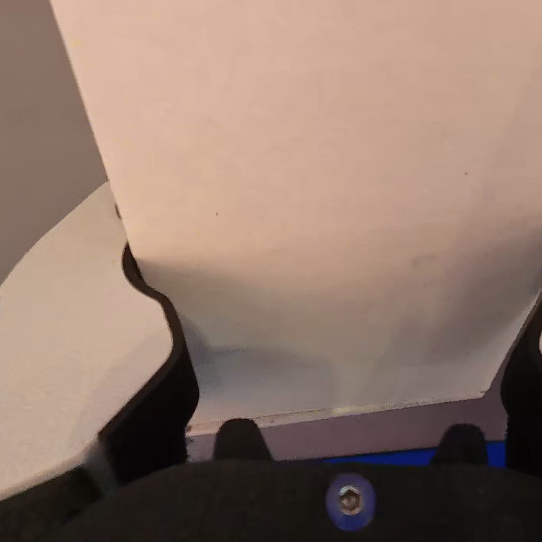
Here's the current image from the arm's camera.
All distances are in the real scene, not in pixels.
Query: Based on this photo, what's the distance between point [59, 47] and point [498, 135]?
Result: 12.0 centimetres
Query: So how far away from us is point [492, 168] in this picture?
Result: 7.9 centimetres
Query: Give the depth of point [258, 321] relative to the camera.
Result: 11.5 centimetres
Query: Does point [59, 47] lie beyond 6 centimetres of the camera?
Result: yes
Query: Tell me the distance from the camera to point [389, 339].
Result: 12.2 centimetres
